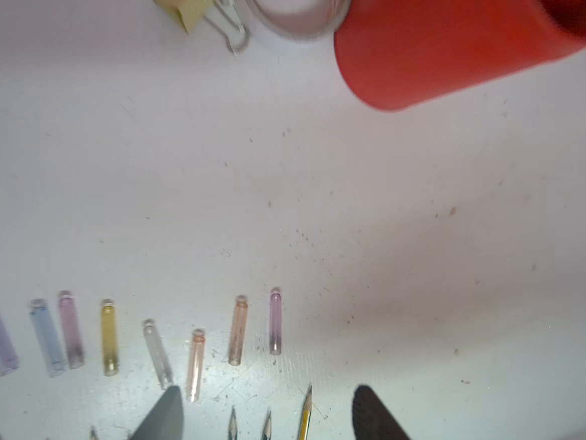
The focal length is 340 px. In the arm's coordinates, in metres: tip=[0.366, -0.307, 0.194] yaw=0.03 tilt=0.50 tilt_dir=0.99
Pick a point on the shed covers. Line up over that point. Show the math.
Shed covers: at (107, 336)
Spot straight below the gripper: (199, 268)
Gap right in the picture ≈ -0.068 m
Gap up in the picture ≈ -0.045 m
Picture right, in the arm's axes = (cos(yaw), sin(yaw)) = (cos(0.03), sin(0.03)) = (1.000, 0.030)
Picture up, in the arm's axes = (-sin(yaw), cos(yaw)) = (-0.030, 1.000)
Move = gap right * picture right + gap up * picture up = -0.068 * (1.000, 0.030) + (-0.045) * (-0.030, 1.000) = (-0.067, -0.047) m
Goal = tip + move = (0.366, -0.307) + (-0.067, -0.047) = (0.299, -0.354) m
Length of the move = sqrt((-0.067)^2 + (-0.047)^2) = 0.082 m
Lined up already (within 0.02 m)? 0.082 >= 0.02, so no
